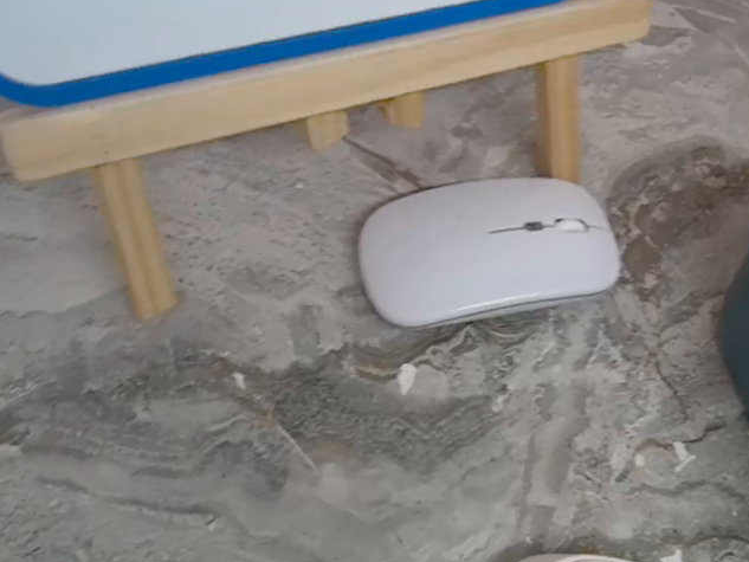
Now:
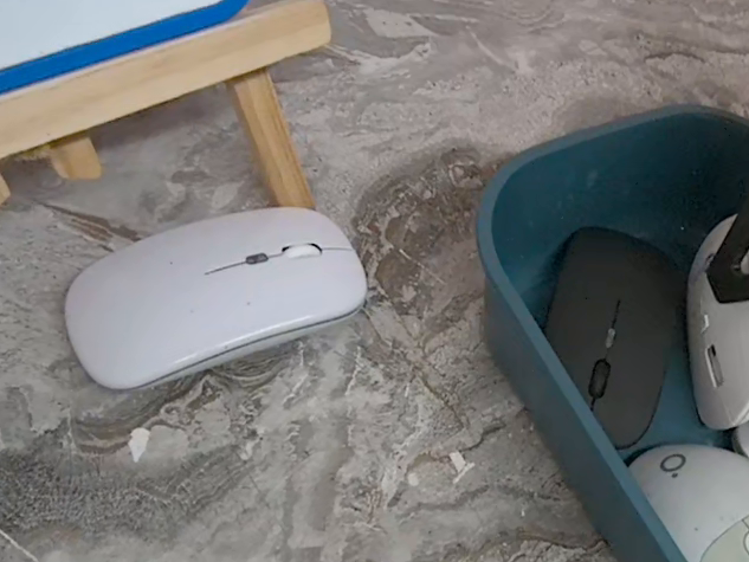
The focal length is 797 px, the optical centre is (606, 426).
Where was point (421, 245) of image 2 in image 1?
[666, 236]
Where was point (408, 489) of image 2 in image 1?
[635, 469]
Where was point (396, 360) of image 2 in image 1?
[634, 343]
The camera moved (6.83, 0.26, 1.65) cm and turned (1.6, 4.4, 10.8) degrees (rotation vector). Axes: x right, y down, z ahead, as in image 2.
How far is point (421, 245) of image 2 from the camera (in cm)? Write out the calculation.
Same point in image 1: (666, 236)
Lens distortion: small, but non-square pixels can throw off triangulation
Depth ≈ 36.5 cm
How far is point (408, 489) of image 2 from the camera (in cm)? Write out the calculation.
Same point in image 1: (635, 469)
Lens distortion: small
With the camera's turn undone = (635, 469) rotated by (-1.6, -4.4, -10.8) degrees = (584, 491)
Parallax in x = 584 − 408 = 176 px
Pixels from centre = 584 − 606 = -22 px
Depth = (focal length × move right − pixels from centre × move ahead) ÷ parallax = (797 × 6.83 − (-22) × 1.65) ÷ 176 = (5443.51 − (-36.3)) ÷ 176 = 5479.81 ÷ 176 = 31.1 cm
